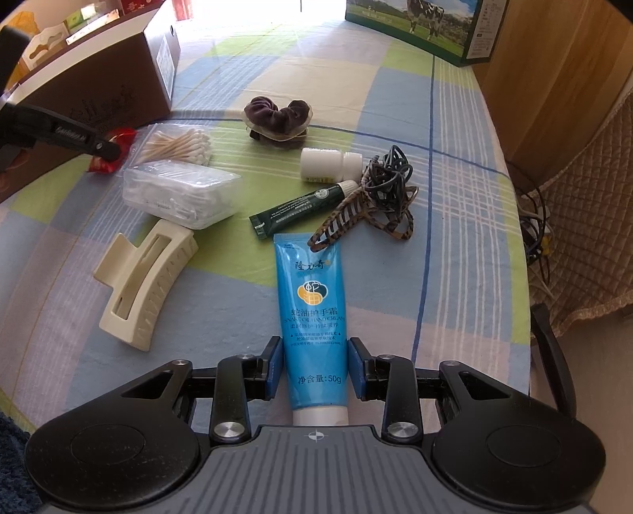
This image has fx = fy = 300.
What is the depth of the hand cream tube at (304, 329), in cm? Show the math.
True span ~ 3.3 cm
Opposite edges: (281, 331), (346, 327)
Span in the image = sqrt((346 - 281)**2 + (331 - 327)**2) = 65 px
Depth = focal length * true span / span in the image = 300 * 3.3 / 65 = 15.2 cm
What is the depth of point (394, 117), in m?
0.28
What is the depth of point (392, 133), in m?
0.26
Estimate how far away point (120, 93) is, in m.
0.23
